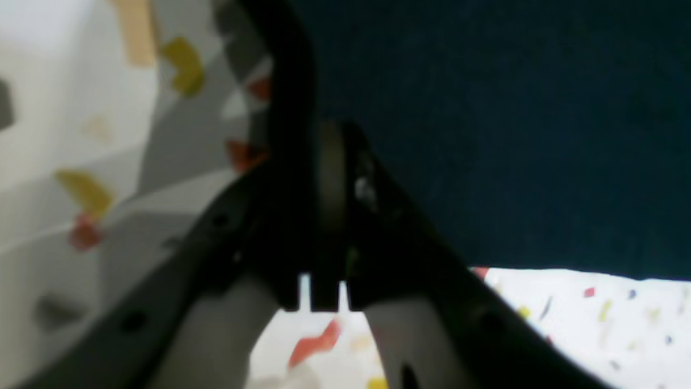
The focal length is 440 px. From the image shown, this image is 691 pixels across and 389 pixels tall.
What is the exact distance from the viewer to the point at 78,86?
0.086 m

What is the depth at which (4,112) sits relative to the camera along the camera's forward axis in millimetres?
80

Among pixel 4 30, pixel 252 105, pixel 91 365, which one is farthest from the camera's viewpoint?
pixel 252 105

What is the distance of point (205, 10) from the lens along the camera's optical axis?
95 mm

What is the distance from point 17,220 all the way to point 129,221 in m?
0.021

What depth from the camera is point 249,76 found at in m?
0.103

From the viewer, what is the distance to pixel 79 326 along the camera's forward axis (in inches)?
3.80

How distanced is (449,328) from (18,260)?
0.086m

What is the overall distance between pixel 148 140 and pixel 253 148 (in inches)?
0.96

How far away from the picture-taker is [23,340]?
9.1 cm

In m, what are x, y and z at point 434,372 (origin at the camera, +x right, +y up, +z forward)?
(0.014, -0.028, 0.071)

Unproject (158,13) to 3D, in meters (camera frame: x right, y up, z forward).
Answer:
(-0.040, 0.039, 0.090)

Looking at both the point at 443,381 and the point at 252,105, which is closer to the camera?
the point at 443,381

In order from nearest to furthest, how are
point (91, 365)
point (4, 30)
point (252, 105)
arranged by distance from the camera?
point (91, 365), point (4, 30), point (252, 105)

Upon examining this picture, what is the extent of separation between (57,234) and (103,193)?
0.041 ft

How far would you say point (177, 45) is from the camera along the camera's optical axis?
9.4 centimetres

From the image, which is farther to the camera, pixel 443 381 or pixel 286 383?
pixel 286 383

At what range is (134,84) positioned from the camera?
9.1 cm

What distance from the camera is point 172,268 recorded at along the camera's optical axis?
7.3 cm

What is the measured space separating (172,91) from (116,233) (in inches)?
1.36

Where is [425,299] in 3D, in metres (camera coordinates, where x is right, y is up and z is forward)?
(0.012, -0.017, 0.071)

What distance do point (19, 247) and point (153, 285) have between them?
1.59 inches

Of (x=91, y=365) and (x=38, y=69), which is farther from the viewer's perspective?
(x=38, y=69)
